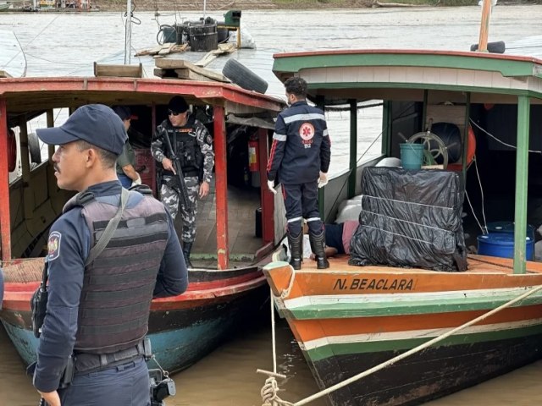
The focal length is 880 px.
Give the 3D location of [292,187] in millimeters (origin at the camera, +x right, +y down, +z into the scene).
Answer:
(168, -122, 6848)

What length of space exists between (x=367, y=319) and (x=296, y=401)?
1.07 meters

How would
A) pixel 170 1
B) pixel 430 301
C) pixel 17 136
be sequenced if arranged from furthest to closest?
pixel 170 1, pixel 17 136, pixel 430 301

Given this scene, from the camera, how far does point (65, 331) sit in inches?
116

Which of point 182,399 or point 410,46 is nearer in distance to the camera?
point 182,399

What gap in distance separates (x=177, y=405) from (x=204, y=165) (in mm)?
2030

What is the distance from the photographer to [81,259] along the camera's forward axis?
2986 millimetres

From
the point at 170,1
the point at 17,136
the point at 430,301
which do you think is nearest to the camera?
the point at 430,301

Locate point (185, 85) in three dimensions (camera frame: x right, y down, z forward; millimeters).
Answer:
(-658, -907, 6805)

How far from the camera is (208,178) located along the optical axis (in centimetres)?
752

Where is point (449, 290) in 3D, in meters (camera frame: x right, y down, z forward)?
(1.31, 0.64, 6.47)

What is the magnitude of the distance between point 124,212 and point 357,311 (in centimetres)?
329

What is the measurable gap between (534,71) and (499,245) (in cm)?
163

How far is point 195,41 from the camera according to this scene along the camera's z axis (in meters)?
13.7

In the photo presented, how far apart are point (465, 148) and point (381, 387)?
91.4 inches

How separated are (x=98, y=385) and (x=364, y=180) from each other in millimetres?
4122

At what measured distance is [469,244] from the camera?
8.55 m

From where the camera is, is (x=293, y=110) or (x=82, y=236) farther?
(x=293, y=110)

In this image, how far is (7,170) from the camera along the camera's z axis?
7051 mm

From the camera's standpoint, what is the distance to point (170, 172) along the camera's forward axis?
7.54 m

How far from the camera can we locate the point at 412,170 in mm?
6754

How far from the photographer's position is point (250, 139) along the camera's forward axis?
8.66 m
